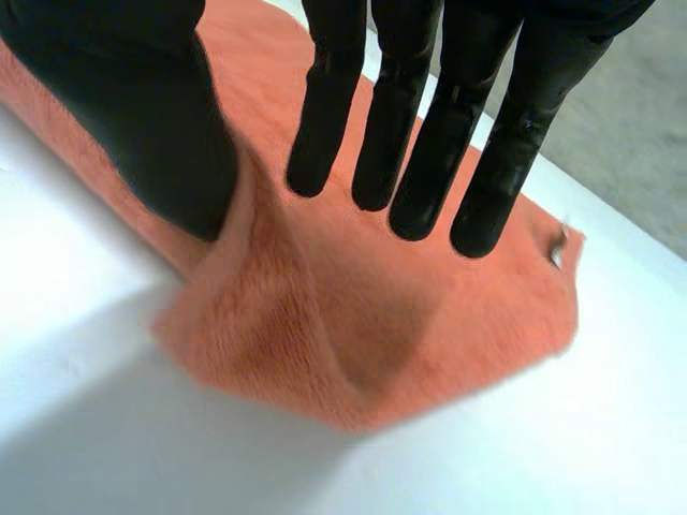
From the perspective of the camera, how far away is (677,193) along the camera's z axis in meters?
0.553

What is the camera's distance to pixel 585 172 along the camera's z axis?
599mm

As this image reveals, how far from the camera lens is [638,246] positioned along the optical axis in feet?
1.707

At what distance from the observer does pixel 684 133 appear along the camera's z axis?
0.529 m

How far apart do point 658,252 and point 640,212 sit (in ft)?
0.222

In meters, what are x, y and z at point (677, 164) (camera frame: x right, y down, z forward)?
(0.438, -0.116, 0.542)

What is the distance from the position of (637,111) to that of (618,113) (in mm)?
20

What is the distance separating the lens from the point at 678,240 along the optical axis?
0.570 meters

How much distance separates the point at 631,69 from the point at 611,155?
0.108 m

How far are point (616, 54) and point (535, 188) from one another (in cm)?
21.2

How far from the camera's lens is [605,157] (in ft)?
1.905

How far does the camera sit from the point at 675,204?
55.8cm

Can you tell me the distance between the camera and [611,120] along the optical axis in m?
0.563

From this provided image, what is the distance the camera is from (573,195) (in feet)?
1.824

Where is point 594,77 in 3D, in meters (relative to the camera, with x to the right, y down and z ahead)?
(0.338, -0.234, 0.556)

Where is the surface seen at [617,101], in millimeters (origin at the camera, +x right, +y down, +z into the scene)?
(367, -202, 552)
